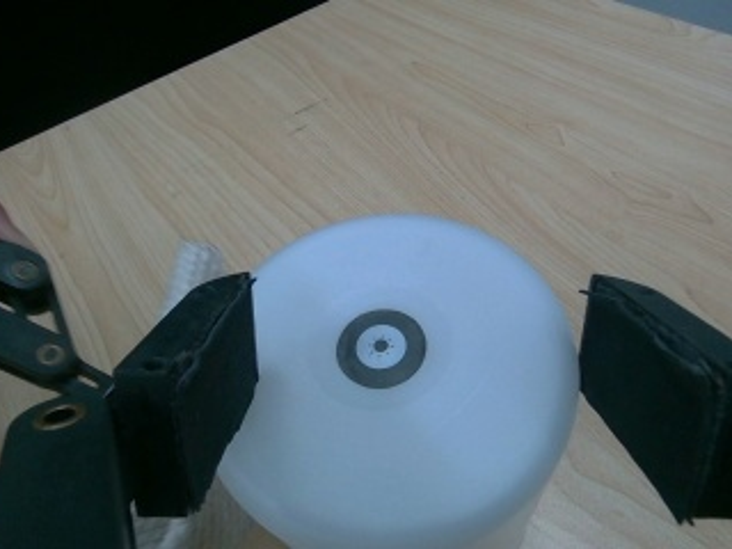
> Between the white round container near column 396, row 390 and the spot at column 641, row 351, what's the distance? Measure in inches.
Estimated: 1.6 inches.
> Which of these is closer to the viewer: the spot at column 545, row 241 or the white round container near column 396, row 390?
The white round container near column 396, row 390 is closer to the camera.
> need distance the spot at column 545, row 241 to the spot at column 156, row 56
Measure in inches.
They're about 20.3 inches apart.
